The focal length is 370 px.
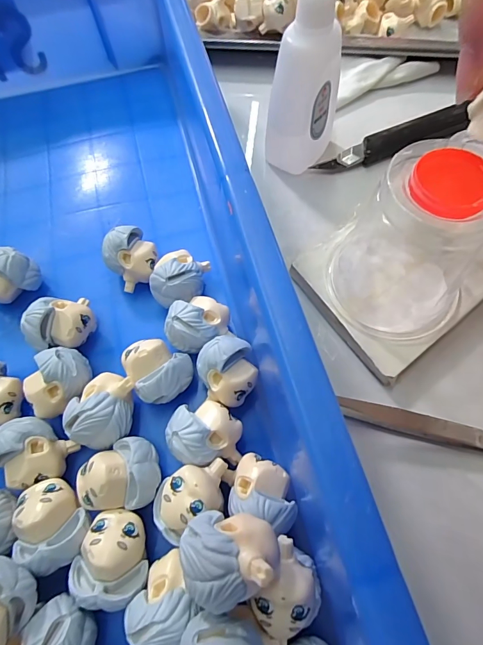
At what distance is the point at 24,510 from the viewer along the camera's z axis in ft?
0.40

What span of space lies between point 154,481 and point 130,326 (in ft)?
0.24

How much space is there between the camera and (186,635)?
4.09 inches

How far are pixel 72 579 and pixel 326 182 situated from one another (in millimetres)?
215

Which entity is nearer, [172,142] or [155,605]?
[155,605]

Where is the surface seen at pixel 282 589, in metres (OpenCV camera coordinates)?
(0.012, 0.077, 0.106)

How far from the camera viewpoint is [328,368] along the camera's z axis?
0.17 m

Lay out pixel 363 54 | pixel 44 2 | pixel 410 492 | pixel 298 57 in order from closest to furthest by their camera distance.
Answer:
1. pixel 410 492
2. pixel 298 57
3. pixel 44 2
4. pixel 363 54

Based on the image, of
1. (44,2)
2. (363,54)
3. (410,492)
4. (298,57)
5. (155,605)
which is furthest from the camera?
(363,54)

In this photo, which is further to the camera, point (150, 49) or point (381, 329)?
point (150, 49)

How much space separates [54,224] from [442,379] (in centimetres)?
20.9

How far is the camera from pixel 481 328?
17.1 centimetres

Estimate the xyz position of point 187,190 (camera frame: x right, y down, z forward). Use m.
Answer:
(-0.030, -0.074, 0.205)

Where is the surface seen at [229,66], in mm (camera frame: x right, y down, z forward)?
(-8, -179, 256)

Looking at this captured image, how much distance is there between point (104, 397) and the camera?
0.451ft

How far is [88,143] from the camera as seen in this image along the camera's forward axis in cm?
22.5

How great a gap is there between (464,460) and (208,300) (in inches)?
4.84

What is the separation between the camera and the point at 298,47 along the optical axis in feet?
0.53

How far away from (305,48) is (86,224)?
13.5cm

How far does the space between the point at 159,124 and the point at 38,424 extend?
0.19 meters

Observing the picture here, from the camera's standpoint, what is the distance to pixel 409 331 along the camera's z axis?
160mm

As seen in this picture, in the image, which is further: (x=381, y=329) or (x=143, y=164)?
(x=143, y=164)

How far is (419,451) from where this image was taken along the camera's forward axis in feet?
0.49
